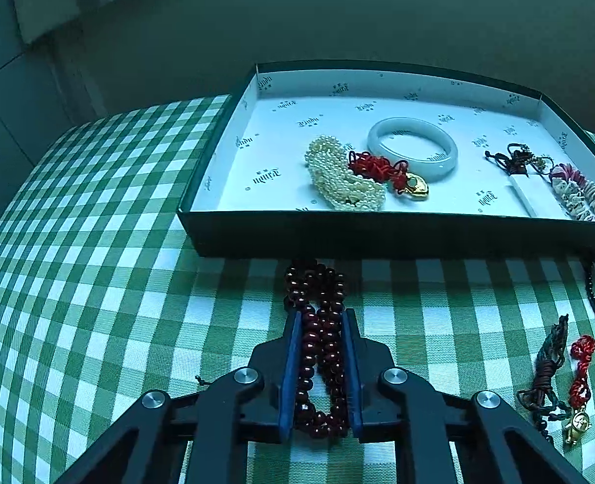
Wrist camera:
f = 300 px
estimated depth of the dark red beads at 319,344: 0.119 meters
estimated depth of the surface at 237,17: 0.405 meters
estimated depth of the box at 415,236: 0.133 meters
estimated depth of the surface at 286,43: 0.445 meters
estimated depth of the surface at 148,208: 0.188 meters
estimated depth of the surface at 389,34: 0.407 meters
